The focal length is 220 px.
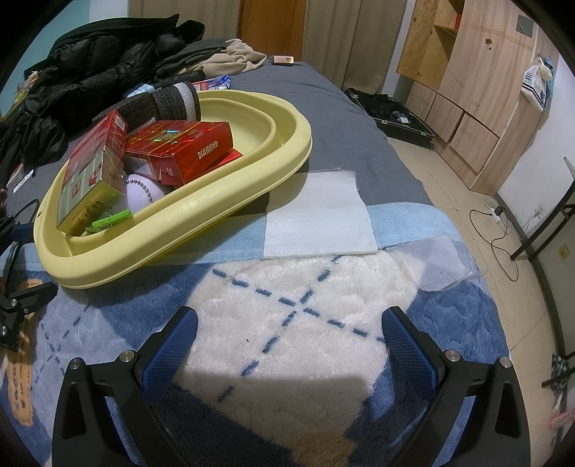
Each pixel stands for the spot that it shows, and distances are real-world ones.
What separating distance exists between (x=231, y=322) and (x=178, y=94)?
0.688 feet

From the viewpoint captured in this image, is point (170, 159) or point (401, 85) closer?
point (170, 159)

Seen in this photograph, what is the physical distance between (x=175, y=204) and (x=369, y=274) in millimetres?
112

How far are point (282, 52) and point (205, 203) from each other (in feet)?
5.611

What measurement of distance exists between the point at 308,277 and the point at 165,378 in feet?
0.289

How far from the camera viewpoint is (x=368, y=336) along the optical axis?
0.339ft

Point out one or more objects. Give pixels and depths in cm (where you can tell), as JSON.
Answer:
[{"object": "white gauze square", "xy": [318, 216], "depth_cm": 15.0}, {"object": "carton", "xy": [93, 172]}, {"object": "basin", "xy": [201, 212], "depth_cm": 10.5}, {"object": "red DIAMOND box", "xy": [187, 151], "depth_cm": 12.0}, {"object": "green clip", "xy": [110, 221]}, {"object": "foam cylinder", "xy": [158, 106], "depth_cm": 15.5}]

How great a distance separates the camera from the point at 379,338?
0.102 meters

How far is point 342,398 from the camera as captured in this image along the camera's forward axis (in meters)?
0.085

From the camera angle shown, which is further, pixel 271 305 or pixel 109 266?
pixel 271 305

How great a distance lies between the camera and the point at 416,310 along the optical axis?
0.365ft

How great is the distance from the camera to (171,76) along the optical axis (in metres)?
0.297

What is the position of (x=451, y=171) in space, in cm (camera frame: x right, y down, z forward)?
(120.1, -54.2, 125.8)

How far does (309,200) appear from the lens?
15.9 centimetres

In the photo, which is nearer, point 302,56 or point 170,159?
point 170,159

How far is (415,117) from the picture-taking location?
1362 millimetres

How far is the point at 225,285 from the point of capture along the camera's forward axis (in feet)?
0.392

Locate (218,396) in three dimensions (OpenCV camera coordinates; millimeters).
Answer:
(-31, 68, 83)
